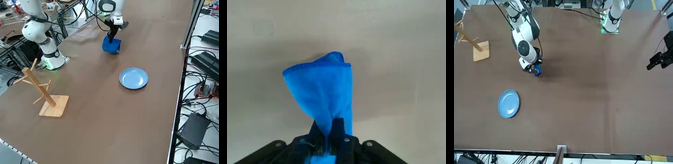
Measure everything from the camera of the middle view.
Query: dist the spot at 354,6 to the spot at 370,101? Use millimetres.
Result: 183 mm
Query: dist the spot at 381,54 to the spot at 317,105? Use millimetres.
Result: 172 mm
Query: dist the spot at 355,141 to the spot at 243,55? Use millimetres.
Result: 237 mm
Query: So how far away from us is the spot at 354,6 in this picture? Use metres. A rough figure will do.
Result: 0.21 m
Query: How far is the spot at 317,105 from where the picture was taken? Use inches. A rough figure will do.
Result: 5 in
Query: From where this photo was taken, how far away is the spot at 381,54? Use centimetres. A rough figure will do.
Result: 24 cm
